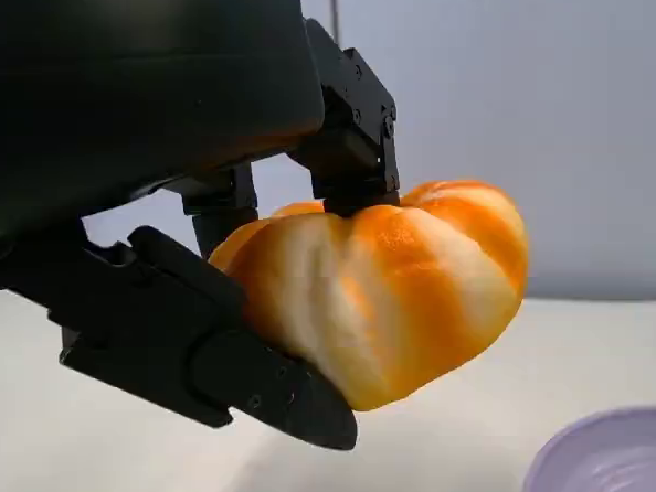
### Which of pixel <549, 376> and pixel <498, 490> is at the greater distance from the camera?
Pixel <549, 376>

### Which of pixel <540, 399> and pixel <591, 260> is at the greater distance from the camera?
Pixel <591, 260>

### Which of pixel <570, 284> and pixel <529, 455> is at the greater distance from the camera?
Pixel <570, 284>

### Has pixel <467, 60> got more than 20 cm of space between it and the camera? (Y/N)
Y

